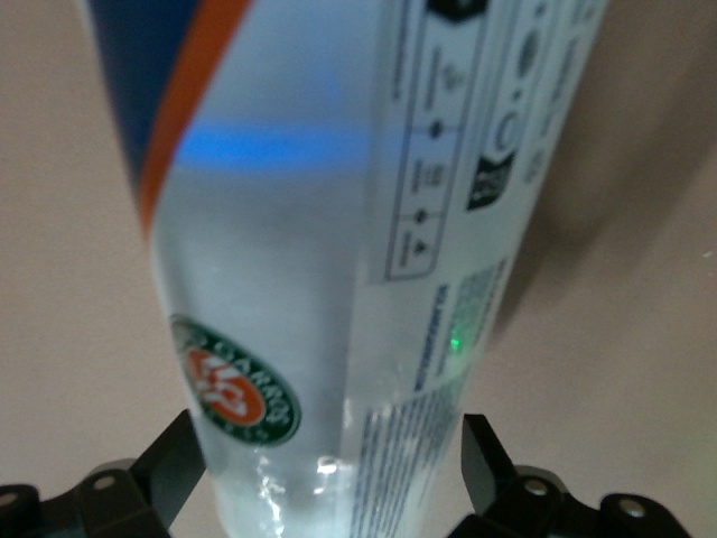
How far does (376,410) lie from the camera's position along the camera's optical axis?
7.4cm

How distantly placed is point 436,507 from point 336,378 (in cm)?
22.3

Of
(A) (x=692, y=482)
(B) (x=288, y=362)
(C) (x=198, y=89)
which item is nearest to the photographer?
(C) (x=198, y=89)

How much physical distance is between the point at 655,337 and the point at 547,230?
68 mm

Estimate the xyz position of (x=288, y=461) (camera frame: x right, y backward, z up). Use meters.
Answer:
(-0.014, -0.083, -0.036)

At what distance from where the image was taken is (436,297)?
0.06 m

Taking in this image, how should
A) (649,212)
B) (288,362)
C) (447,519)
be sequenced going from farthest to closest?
(447,519)
(649,212)
(288,362)

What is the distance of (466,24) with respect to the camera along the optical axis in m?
0.04

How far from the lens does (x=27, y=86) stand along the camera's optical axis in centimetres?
11.3

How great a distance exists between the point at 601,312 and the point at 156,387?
184 mm

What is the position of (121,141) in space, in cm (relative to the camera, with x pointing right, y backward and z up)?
(-6.7, -12.1, 3.7)

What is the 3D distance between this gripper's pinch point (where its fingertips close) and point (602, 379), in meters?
0.11

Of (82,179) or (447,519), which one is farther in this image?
(447,519)

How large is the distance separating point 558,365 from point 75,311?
0.617 feet

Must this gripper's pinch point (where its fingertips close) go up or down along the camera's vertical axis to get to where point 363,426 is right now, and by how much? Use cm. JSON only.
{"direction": "up", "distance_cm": 3.5}

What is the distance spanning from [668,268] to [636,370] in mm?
51

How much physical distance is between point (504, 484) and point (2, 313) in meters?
0.19

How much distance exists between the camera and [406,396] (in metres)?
0.07

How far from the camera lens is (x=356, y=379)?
0.223 ft

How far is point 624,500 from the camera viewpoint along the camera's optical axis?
0.315 feet

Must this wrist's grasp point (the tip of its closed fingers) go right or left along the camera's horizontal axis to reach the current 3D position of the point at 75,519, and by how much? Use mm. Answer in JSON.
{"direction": "left", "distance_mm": 53}

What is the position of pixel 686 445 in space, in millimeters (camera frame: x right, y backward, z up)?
(150, -199, -79)

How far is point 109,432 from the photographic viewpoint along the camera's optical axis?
0.712 ft

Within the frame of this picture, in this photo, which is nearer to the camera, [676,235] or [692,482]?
[676,235]

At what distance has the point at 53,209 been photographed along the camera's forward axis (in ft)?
0.45

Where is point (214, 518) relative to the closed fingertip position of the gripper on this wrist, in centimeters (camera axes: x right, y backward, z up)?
(-8.4, -11.0, -9.4)

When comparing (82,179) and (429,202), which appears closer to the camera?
(429,202)
